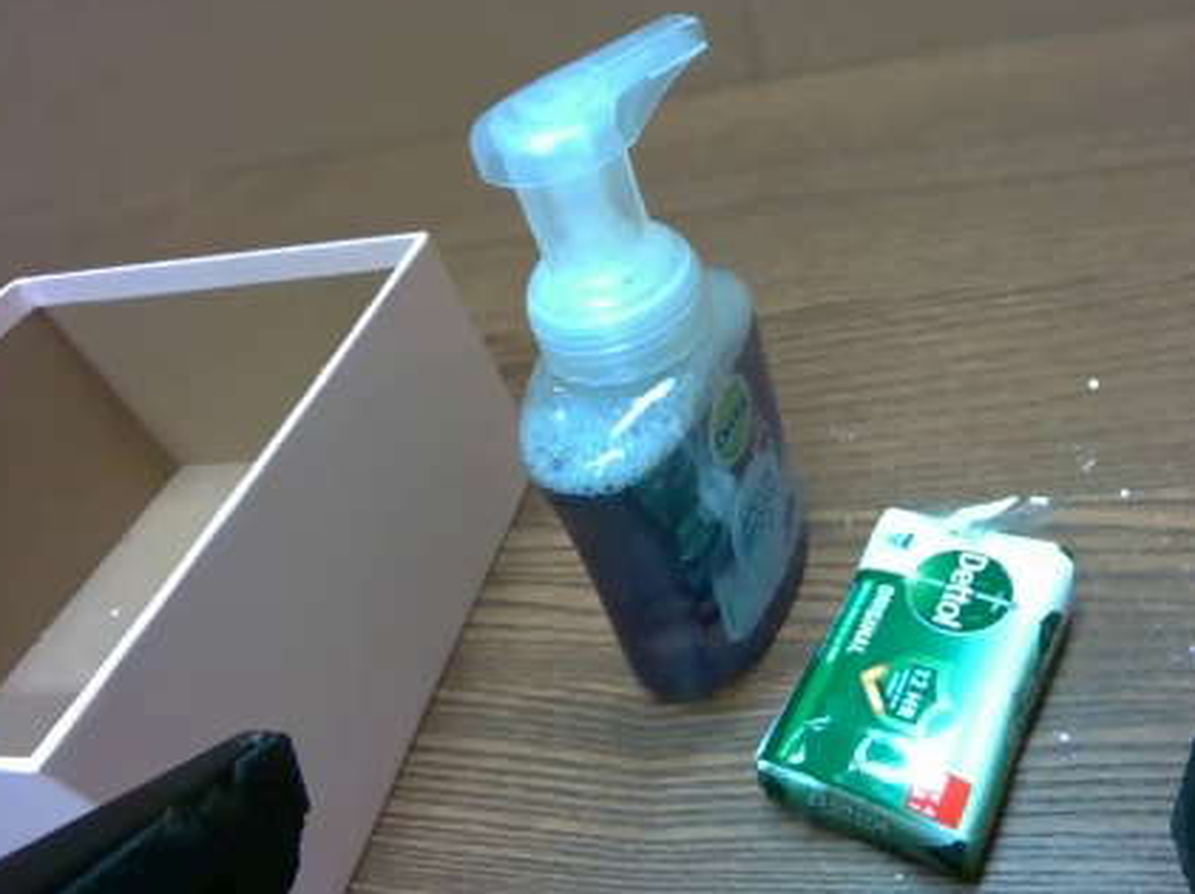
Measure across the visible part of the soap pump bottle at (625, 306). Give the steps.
Physical span ≈ 17.1 cm
Opposite edges: (576, 61), (705, 695)
Span in pixels = √((705 − 576)² + (695 − 61)²) = 647 px
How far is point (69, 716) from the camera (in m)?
0.18
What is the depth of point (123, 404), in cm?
38.8
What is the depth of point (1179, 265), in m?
0.37
